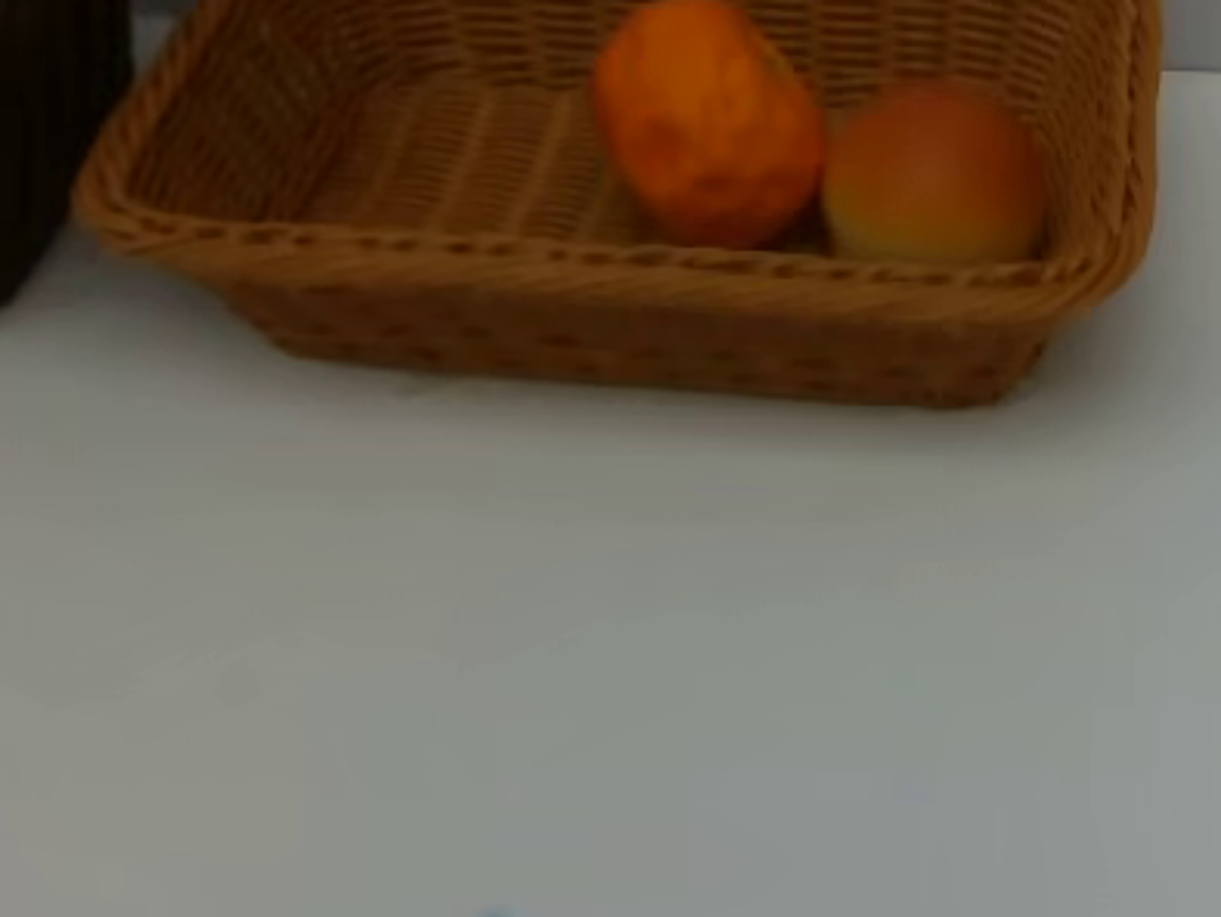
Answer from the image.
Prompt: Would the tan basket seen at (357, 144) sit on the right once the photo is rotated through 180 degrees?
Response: Yes

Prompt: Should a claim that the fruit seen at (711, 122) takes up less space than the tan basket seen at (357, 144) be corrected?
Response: No

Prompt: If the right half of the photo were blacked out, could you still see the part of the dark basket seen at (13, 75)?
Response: Yes

